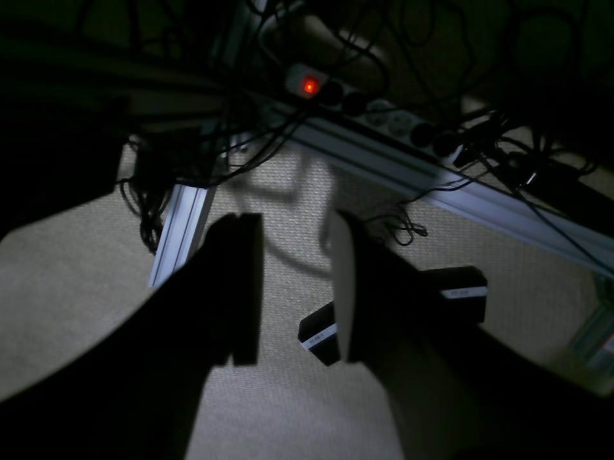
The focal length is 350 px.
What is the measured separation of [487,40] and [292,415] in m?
0.84

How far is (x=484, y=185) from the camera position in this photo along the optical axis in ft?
1.97

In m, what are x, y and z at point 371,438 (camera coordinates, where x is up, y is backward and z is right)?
(-0.491, -0.834, 0.150)

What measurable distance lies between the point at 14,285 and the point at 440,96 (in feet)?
3.26

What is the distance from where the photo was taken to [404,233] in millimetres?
675

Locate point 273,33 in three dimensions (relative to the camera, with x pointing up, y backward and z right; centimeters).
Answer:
(32.7, -58.7, -5.7)

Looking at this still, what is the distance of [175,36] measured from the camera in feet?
1.89

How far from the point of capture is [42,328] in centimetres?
83.2

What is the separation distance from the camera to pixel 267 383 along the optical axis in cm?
79.5

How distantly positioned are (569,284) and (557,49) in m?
0.42

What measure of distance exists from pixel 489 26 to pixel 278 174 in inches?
16.29

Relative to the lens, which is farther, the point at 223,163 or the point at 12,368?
the point at 12,368

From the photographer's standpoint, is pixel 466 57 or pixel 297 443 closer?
pixel 466 57

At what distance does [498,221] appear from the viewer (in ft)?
2.02

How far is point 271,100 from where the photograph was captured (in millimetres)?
581

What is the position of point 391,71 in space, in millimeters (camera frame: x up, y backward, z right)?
(268, -601, 142)

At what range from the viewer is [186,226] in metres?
0.66

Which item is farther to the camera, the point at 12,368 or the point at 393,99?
the point at 12,368

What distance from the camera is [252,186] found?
0.66 meters

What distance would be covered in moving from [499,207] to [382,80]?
0.964ft

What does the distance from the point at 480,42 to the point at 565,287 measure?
0.48 meters
